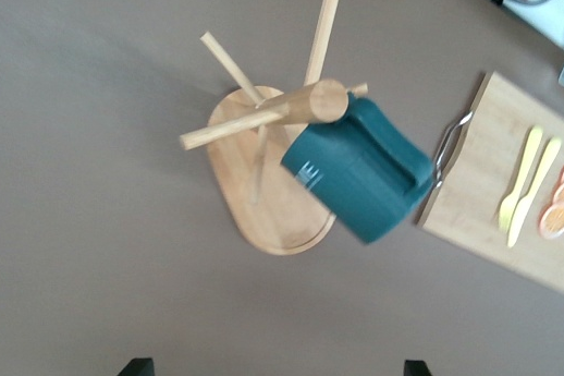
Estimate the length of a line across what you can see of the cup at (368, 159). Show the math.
Real size ≈ 8.0 cm
Endpoints: (324, 204), (398, 129)
Apparent size = √((398 - 324)² + (204 - 129)²) = 105 px
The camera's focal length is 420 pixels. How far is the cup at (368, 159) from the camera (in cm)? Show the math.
Depth = focal length · real size / apparent size = 420 · 8.0 / 105 = 32.0 cm
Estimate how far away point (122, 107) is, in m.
0.47
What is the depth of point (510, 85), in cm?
60.0
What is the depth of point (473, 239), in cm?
63.6
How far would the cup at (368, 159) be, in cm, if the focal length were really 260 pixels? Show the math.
Depth = focal length · real size / apparent size = 260 · 8.0 / 105 = 19.8 cm
